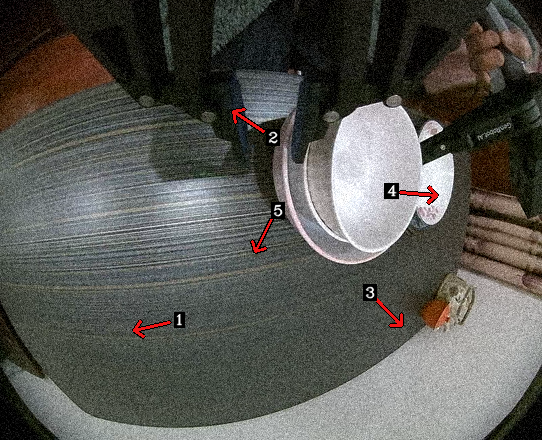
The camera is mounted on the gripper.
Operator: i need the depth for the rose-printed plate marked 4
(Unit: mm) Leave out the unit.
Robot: 286
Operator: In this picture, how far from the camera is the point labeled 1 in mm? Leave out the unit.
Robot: 173
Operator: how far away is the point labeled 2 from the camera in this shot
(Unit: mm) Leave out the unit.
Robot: 76
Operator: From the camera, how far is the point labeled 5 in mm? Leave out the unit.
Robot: 207
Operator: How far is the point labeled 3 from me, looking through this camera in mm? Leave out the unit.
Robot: 369
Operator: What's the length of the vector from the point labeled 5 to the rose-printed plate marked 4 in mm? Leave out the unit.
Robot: 328
